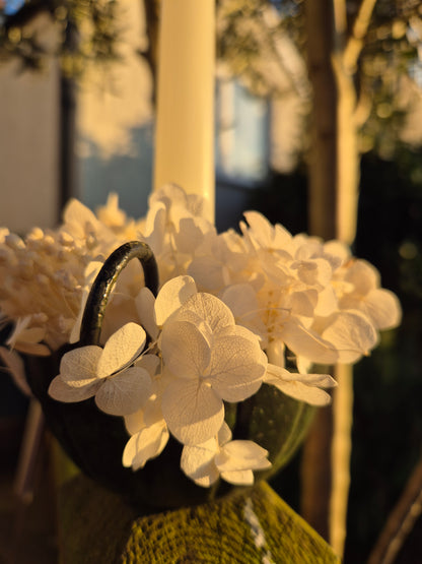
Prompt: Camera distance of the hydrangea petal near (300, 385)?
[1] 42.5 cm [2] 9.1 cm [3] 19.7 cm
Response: 3

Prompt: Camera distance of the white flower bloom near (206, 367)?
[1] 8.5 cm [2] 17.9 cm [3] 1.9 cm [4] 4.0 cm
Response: 2

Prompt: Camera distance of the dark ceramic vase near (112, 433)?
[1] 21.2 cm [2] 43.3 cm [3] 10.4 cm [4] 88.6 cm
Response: 1

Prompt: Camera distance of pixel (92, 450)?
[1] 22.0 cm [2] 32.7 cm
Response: 1

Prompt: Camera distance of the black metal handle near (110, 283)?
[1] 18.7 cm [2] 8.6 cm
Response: 1

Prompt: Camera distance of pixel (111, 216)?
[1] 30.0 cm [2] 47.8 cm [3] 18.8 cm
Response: 1

